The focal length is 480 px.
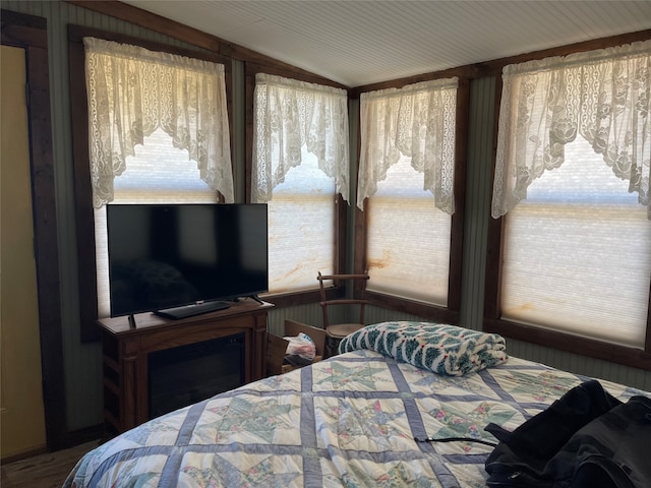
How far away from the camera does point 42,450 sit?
9.07 ft

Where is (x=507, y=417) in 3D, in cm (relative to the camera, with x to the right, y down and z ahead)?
(65, 62, 171)

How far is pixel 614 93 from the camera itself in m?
2.65

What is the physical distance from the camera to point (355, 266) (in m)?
4.25

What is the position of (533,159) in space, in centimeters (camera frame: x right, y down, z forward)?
(131, -53, 299)

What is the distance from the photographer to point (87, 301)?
286 cm

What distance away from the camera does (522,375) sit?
6.91 ft

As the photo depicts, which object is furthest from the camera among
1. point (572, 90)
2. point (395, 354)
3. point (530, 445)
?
point (572, 90)

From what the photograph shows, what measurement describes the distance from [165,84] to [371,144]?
1.72 m

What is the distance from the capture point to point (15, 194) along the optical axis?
259cm

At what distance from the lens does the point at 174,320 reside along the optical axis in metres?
2.75

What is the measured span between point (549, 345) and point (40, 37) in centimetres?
351

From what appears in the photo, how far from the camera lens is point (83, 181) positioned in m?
2.79

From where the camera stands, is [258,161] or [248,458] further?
[258,161]

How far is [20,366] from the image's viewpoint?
2.69 meters

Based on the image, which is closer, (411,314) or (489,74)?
(489,74)

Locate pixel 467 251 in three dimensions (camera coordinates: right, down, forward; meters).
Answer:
(1.04, 0.06, 3.51)

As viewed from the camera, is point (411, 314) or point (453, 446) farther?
point (411, 314)

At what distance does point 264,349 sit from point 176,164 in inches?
54.1

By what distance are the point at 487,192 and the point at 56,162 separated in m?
2.74

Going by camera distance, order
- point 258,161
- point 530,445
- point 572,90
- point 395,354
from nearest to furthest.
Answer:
1. point 530,445
2. point 395,354
3. point 572,90
4. point 258,161

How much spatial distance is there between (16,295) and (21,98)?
1.08 m

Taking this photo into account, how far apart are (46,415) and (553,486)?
273 cm
